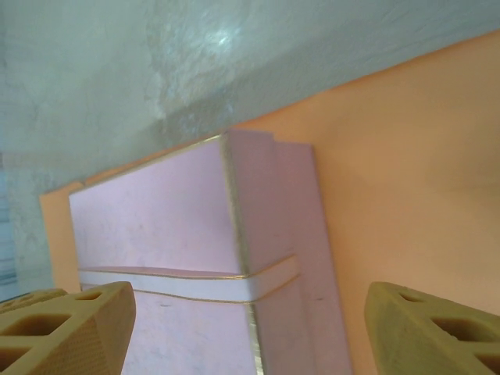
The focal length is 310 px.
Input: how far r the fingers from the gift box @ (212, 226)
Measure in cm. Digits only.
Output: 3.2
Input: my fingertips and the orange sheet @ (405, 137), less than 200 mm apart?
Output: Yes.
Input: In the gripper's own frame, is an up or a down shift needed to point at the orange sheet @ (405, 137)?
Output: up
